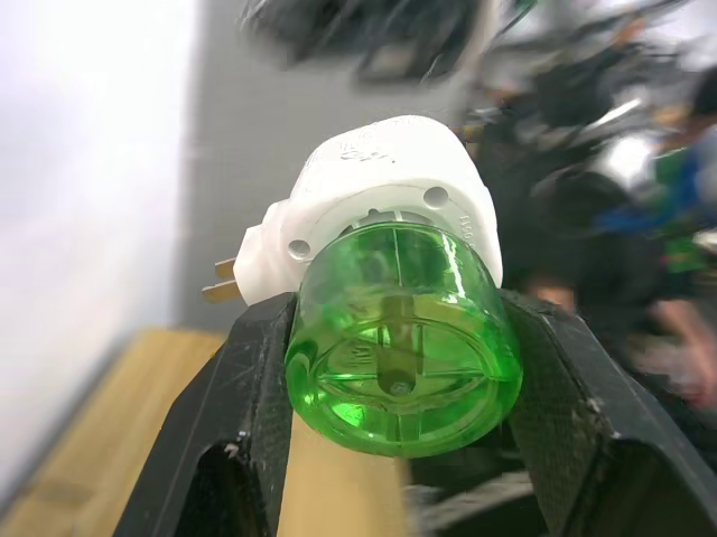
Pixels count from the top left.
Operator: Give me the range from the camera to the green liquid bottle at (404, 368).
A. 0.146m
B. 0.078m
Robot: B
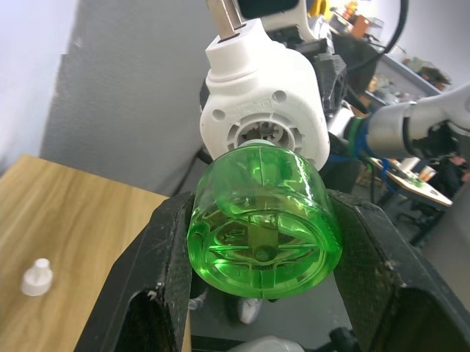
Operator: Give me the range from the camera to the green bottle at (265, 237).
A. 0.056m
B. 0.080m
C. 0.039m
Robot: B
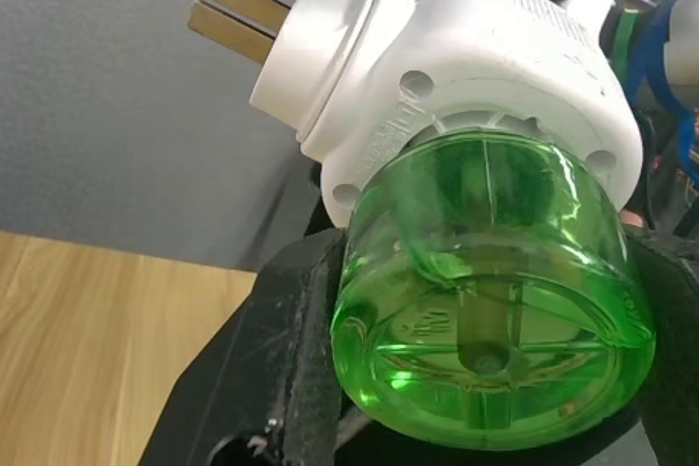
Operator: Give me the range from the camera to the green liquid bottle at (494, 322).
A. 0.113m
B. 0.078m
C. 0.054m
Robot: B
